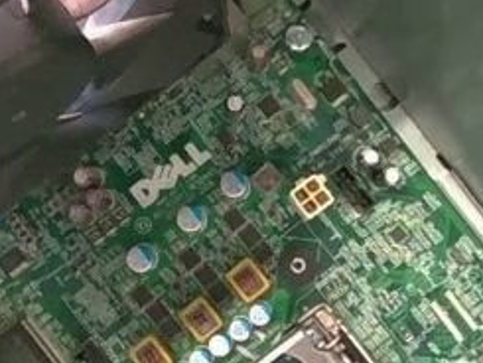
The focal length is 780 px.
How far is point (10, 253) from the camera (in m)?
0.235
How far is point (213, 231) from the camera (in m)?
0.240
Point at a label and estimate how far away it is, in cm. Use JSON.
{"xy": [184, 164], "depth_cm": 24.0}
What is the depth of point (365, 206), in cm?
23.9
